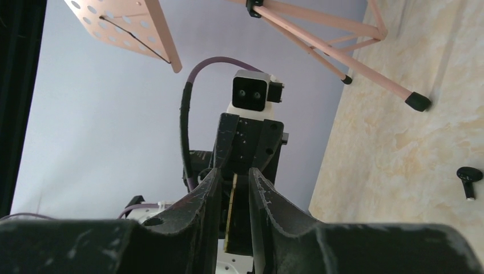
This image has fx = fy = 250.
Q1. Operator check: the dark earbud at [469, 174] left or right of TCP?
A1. right

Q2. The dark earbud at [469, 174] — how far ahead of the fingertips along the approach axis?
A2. 4.4 centimeters

